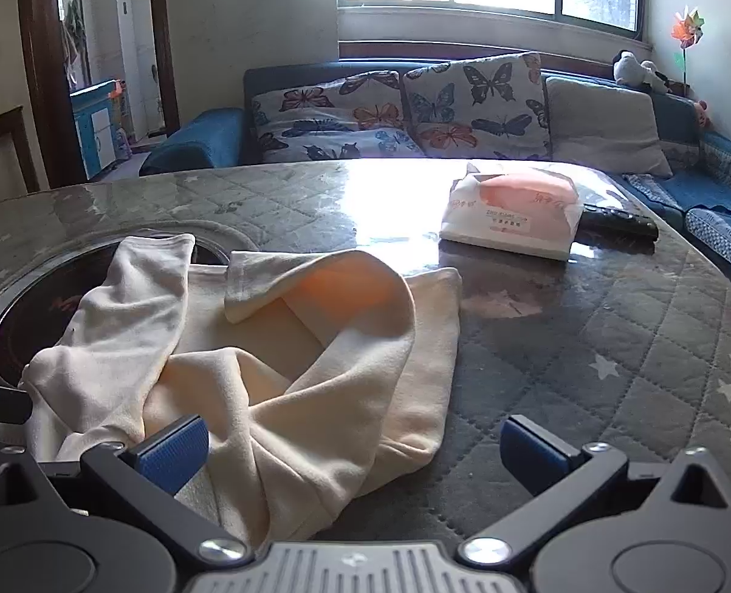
Query: What's the camera depth reading for the spot at (404, 552)? A rough figure will do. Say it as you would aloud.
Result: six centimetres
Query: what is distance of the spot at (371, 236) to the camera
A rough figure will do. Say it as you would aloud.
Result: forty-two centimetres
Query: Taking 40 centimetres as the threshold, is the spot at (214, 482) beyond it from the camera? Return a boolean.
Result: false
Query: Tell me the distance from the viewpoint to the spot at (33, 453). A rough figure will do. Say it as you would aloud.
Result: twenty centimetres
Query: What's the z-distance of the spot at (105, 122) from the camera? A rough figure will do. Say it as you would aloud.
Result: two hundred eighty-five centimetres
Query: Estimate how far from the lens the spot at (144, 103) is. A rough figure will do. Say it as you would aloud.
Result: three hundred seventy-four centimetres
Query: what is distance of the spot at (528, 448) to the camera
A rough figure will do. Say it as you would aloud.
Result: ten centimetres
